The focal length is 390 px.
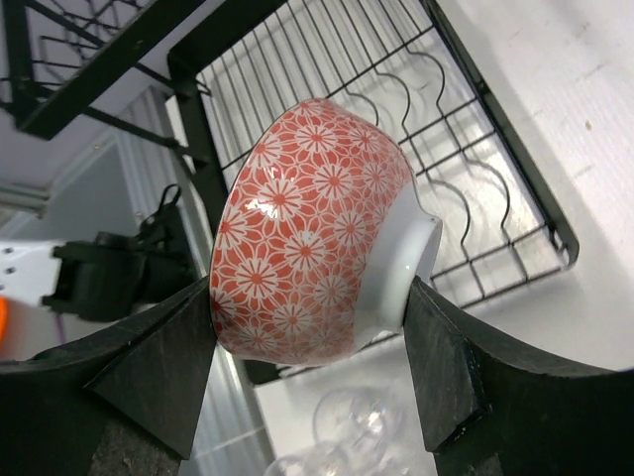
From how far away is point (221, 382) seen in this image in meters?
0.451

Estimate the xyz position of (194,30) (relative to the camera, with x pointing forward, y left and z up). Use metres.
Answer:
(0.458, 0.155, 0.244)

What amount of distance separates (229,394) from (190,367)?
365 millimetres

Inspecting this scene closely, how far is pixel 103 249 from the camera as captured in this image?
0.372 metres

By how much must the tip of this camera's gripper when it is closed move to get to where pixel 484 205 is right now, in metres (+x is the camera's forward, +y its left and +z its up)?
(0.180, -0.142, 0.044)

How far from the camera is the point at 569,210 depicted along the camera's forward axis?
31.9 cm

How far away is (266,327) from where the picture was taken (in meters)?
0.125

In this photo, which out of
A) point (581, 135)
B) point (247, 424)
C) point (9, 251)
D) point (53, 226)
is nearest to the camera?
point (581, 135)

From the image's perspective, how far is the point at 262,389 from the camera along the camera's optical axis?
0.424 meters

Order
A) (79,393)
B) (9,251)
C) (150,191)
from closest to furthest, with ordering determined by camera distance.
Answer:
(79,393) < (9,251) < (150,191)

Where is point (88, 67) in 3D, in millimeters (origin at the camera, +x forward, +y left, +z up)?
(221, 136, 96)

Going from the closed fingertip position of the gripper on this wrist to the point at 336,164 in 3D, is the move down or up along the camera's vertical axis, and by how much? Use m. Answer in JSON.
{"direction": "up", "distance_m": 0.041}

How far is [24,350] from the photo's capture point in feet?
2.064

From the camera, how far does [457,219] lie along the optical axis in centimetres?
33.8

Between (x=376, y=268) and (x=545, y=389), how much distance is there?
8.0cm

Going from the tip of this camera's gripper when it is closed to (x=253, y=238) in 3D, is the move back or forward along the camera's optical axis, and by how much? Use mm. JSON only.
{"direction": "back", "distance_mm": 31}

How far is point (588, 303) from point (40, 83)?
43.4 centimetres

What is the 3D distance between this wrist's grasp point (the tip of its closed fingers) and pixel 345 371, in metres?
0.264

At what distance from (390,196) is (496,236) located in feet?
0.750

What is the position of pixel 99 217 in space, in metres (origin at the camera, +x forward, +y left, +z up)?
(0.598, 0.349, 0.028)

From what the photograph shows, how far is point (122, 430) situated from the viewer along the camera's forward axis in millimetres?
78

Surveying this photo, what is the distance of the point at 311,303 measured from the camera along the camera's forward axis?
0.123 meters

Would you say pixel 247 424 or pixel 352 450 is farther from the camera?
pixel 247 424

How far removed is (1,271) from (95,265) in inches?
2.96

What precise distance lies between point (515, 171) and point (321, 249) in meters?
0.265

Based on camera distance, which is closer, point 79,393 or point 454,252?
point 79,393
